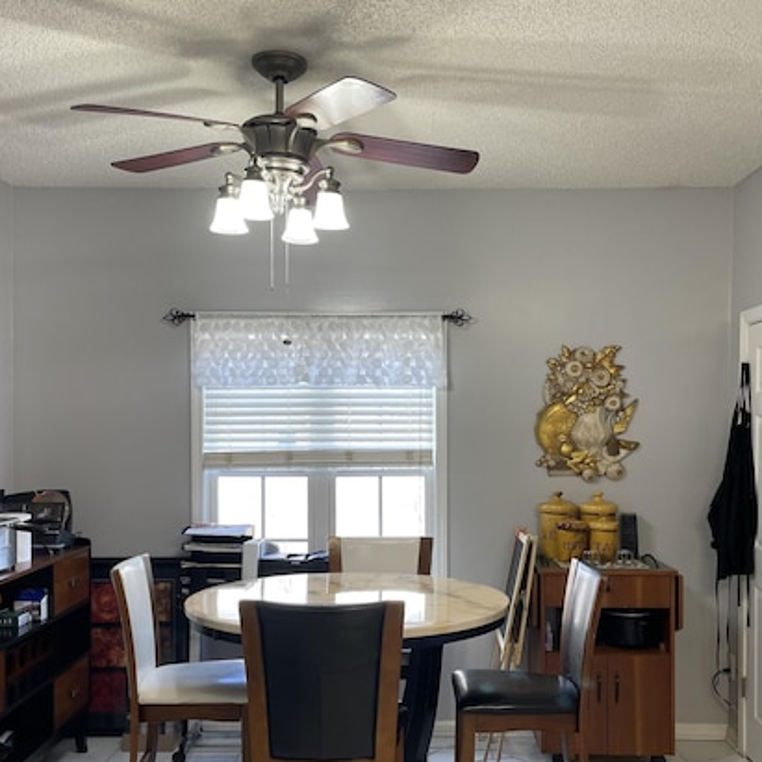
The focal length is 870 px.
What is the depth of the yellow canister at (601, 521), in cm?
402.0
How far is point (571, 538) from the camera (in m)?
4.02
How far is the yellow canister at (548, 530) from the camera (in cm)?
412.9
